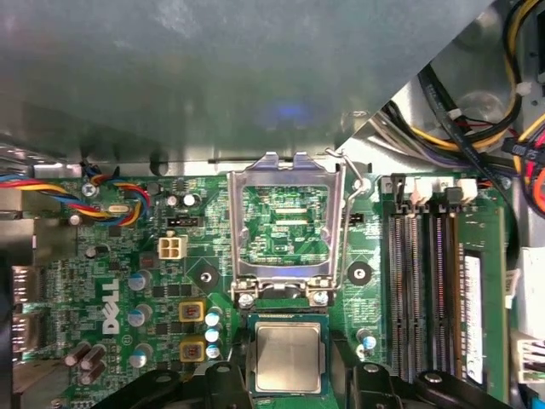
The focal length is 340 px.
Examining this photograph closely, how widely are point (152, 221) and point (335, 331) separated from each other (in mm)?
103

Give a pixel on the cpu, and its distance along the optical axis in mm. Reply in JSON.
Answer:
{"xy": [289, 359], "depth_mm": 153}

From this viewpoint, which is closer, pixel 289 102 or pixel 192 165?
pixel 289 102

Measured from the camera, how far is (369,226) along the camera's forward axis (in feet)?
0.550

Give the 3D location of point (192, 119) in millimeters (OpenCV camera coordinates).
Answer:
(-24, -27, 103)

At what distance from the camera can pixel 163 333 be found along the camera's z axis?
0.162m

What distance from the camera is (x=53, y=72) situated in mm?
68

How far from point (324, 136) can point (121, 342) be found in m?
0.135

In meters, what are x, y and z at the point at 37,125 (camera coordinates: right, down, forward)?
(-0.075, -0.026, 0.105)

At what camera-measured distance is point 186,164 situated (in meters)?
0.171

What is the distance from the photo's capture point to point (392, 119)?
15.3 cm

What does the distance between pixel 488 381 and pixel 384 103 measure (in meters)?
0.124

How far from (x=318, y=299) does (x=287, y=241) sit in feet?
0.103

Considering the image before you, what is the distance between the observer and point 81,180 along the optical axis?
6.47 inches

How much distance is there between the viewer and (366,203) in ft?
0.549

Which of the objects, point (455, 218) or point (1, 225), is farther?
point (455, 218)

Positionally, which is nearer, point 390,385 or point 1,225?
point 390,385

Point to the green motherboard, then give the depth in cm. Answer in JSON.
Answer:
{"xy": [137, 282], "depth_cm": 15.9}

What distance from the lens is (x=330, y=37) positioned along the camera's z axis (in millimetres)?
57
